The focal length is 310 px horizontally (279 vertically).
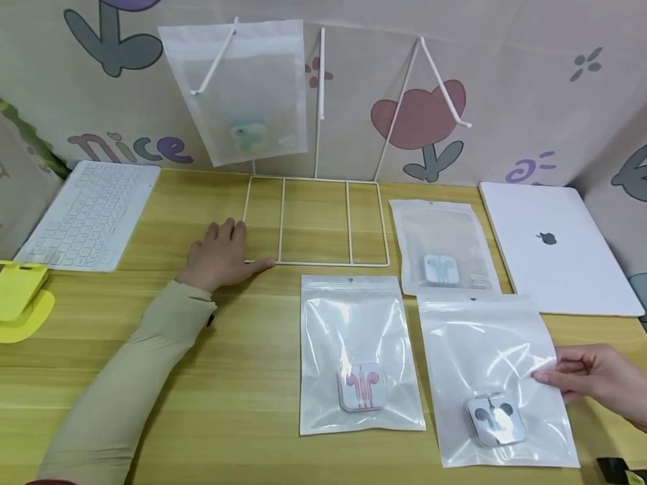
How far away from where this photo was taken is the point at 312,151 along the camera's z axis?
562 millimetres

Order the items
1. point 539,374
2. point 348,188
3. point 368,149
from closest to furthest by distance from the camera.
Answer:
point 539,374
point 368,149
point 348,188

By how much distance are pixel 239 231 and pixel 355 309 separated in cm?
22.7

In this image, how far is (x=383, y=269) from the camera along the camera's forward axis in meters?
0.528

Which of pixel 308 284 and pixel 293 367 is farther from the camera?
pixel 308 284

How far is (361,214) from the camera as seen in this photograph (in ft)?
1.925

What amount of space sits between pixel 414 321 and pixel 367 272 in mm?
111

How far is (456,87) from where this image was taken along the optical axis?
46.1 cm

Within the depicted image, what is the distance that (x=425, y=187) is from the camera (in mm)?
637

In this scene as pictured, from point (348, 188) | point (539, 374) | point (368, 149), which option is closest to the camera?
point (539, 374)

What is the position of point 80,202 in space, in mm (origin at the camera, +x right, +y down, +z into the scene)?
(-417, -77, 540)

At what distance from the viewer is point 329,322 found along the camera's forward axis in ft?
1.495

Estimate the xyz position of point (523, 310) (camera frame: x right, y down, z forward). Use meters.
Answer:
(0.278, 0.105, 0.433)

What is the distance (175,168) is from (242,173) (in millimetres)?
122

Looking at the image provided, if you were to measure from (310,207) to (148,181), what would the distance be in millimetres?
301

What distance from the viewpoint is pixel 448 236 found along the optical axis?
0.565 meters

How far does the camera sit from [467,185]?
0.649 metres

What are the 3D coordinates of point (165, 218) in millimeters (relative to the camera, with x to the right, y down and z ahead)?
(-271, -46, 539)

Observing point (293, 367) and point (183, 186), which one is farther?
point (183, 186)

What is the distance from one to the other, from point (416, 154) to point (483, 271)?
260 millimetres

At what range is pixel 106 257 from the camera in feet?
1.605

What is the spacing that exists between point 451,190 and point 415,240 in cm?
17.8

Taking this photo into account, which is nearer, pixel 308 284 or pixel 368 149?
pixel 308 284
